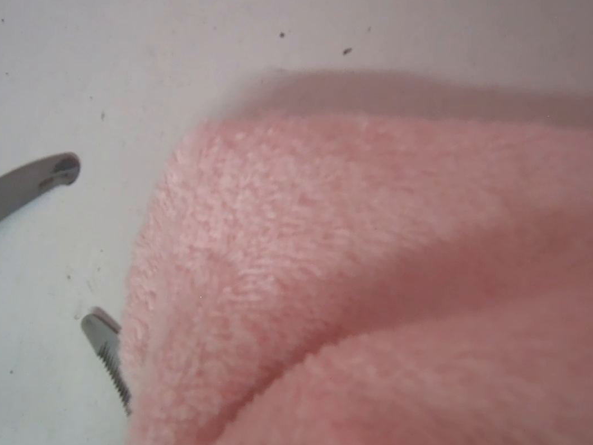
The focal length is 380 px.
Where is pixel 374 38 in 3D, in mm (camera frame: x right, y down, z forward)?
(20, -46, 113)

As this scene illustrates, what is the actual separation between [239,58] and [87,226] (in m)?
0.070

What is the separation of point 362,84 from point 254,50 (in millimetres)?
34

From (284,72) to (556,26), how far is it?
0.215ft

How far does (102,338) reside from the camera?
107 millimetres

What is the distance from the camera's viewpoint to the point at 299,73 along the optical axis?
0.115 metres

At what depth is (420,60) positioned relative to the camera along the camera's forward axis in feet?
0.360

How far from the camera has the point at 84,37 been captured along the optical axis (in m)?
0.131

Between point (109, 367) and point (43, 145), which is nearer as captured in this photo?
point (109, 367)

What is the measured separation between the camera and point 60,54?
0.433ft

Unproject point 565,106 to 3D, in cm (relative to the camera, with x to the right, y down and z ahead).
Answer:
(6.1, -2.4, 10.2)

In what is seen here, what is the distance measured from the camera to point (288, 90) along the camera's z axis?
0.375 ft

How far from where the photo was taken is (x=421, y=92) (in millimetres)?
108

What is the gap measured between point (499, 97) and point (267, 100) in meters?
0.059

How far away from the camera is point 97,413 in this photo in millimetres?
104

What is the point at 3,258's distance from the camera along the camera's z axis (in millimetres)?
120

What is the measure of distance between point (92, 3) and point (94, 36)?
0.040 ft

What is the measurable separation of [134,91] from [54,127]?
0.034 metres

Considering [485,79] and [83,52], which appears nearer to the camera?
[485,79]

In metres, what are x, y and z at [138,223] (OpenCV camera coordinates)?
(-0.051, 0.000, 0.114)

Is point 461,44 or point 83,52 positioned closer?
point 461,44
